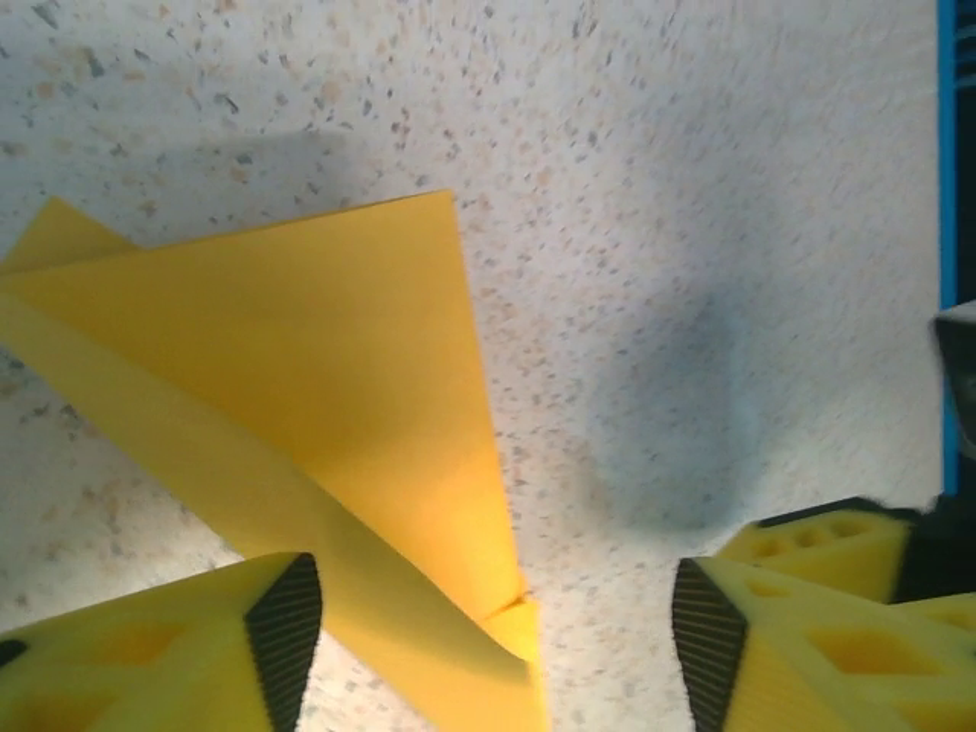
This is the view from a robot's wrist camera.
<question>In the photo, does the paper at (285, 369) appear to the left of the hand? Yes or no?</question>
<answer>yes</answer>
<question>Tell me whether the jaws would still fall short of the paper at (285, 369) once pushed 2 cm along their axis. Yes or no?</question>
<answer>yes</answer>
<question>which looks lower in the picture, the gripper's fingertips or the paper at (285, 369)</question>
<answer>the gripper's fingertips</answer>
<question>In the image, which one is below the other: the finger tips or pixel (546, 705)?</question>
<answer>pixel (546, 705)</answer>
